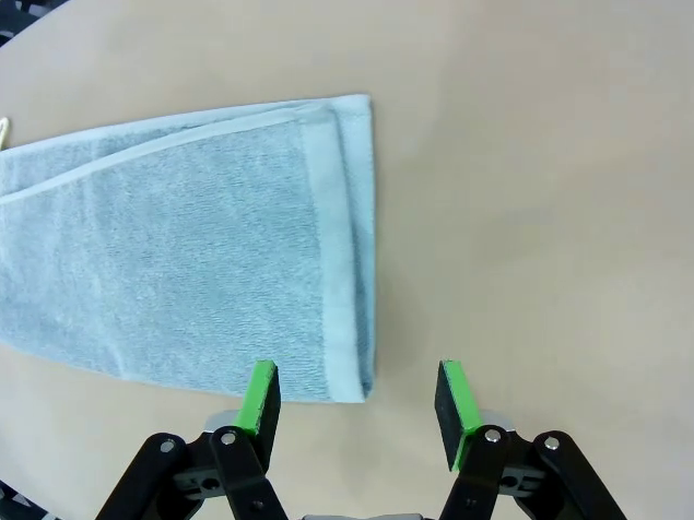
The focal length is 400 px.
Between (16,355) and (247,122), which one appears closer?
(247,122)

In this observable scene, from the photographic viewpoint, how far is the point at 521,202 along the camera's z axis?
188 millimetres

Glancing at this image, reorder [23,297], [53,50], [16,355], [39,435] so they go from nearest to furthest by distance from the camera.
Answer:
[53,50] → [23,297] → [16,355] → [39,435]

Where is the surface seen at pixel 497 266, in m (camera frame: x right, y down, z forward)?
(0.079, 0.003, 0.198)

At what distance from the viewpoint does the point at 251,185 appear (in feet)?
0.692

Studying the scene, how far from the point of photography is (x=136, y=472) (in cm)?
8.6

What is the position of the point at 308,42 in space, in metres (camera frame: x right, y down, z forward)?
(-0.021, -0.117, 0.190)

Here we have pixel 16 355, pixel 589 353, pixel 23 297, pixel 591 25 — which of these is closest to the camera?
pixel 591 25

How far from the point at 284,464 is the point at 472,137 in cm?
24.7

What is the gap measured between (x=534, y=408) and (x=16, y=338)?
18.05 inches

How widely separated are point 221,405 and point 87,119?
225 mm

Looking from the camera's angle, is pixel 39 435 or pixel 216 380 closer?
pixel 216 380

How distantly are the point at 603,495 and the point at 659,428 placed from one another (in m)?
0.211

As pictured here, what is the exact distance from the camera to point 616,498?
21.6cm

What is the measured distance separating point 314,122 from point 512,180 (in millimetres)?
106

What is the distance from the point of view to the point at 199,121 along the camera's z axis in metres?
0.211

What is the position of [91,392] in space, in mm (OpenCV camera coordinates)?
(-228, 116, 287)

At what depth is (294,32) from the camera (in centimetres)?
19.0

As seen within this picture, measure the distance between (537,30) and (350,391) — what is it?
230 mm

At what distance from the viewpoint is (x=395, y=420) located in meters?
0.231

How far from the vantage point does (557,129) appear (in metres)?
0.176

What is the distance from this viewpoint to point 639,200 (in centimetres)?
17.3

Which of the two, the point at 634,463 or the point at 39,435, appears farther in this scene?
the point at 39,435
